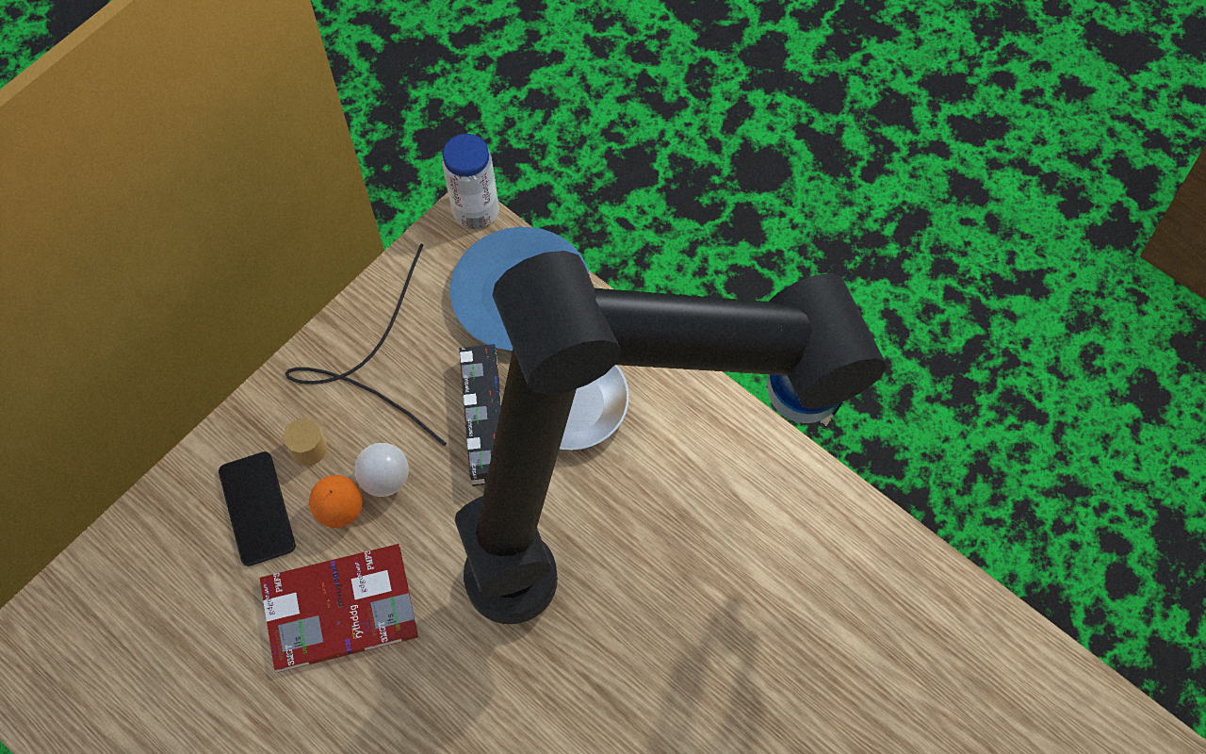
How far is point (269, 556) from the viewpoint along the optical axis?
6.318 ft

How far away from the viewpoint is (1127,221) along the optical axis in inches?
114.06

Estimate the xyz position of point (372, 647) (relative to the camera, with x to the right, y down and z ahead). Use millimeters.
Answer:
(-282, 330, 1873)

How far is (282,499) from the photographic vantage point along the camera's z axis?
6.429 ft

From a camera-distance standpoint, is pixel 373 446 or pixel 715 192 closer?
pixel 373 446

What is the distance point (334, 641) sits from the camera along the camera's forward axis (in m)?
1.872

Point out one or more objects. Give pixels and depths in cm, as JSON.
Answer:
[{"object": "cylinder", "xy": [304, 441], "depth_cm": 195.3}]

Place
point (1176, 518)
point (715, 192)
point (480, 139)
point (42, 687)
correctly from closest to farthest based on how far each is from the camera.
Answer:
point (42, 687) < point (480, 139) < point (1176, 518) < point (715, 192)

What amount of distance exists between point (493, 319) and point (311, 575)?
16.62 inches

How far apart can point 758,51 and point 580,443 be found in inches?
54.43

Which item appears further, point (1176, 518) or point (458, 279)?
point (1176, 518)

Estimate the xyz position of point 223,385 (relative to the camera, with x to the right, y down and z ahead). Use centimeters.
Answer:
(-64.5, 1.4, 260.2)

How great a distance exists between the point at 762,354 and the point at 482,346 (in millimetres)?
696

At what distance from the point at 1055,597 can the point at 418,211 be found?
1361 millimetres

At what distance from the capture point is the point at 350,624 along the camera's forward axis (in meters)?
1.881

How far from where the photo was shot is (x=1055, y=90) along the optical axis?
3030 millimetres

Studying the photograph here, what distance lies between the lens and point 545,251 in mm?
2106

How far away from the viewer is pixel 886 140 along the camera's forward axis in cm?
298.7
